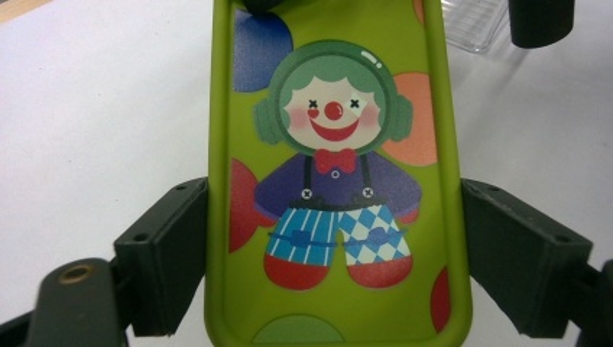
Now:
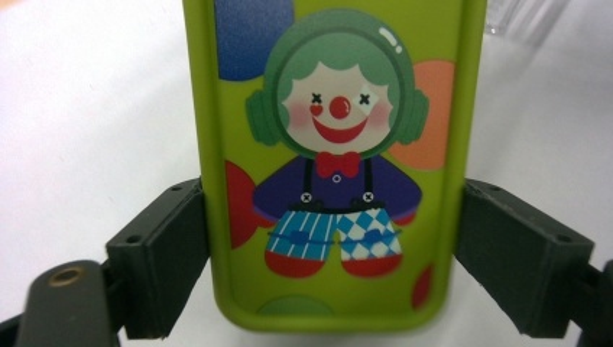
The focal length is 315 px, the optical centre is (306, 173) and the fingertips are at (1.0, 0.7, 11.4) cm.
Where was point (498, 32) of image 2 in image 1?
[480, 51]
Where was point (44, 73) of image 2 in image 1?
[54, 80]
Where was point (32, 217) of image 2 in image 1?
[40, 218]
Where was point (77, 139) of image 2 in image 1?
[84, 143]
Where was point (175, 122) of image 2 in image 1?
[178, 127]
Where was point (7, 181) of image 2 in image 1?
[18, 182]
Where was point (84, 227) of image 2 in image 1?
[90, 228]
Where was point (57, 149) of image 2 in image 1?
[66, 153]
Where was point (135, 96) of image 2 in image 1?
[140, 103]
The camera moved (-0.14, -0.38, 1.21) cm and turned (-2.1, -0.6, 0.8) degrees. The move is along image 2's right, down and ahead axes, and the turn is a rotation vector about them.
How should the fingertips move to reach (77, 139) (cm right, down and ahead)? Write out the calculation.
Same point in image 1: (84, 143)
Lens distortion: small
Without the rotation = (84, 143) rotated by (2.1, 0.6, -0.8) degrees = (88, 135)
Shift in x = 88 - 77 = 11 px
Pixels from centre = 88 - 306 = -218 px
Depth = (focal length · move right - pixels from centre · move ahead) / shift = (315 · (-0.14) - (-218) · 1.21) / 11 = (-44.1 - (-263.78)) / 11 = 219.68 / 11 = 20.0 cm
Right of the camera ≈ -14.7 cm
Down from the camera ≈ -2.2 cm
From the fingertips = (right, down, depth) - fingertips = (-14.7, -2.2, 20.0) - (1.0, 0.7, 11.4) = (-15.7, -2.9, 8.6) cm
Between the fingers? no
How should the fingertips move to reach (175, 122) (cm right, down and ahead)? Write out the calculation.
Same point in image 1: (178, 127)
Lens distortion: small
Without the rotation = (178, 127) rotated by (2.1, 0.6, -0.8) degrees = (180, 117)
Shift in x = 180 - 175 = 5 px, too small to triangulate
Depth by eye ≈ 19.7 cm
Right of the camera = (x - centre x) · depth / focal length = (175 - 306) · 19.7 / 315 = -8.2 cm
Down from the camera = (y - centre y) · depth / focal length = (122 - 173) · 19.7 / 315 = -3.2 cm
From the fingertips = (right, down, depth) - fingertips = (-8.2, -3.2, 19.7) - (1.0, 0.7, 11.4) = (-9.2, -3.9, 8.3) cm
Between the fingers? no
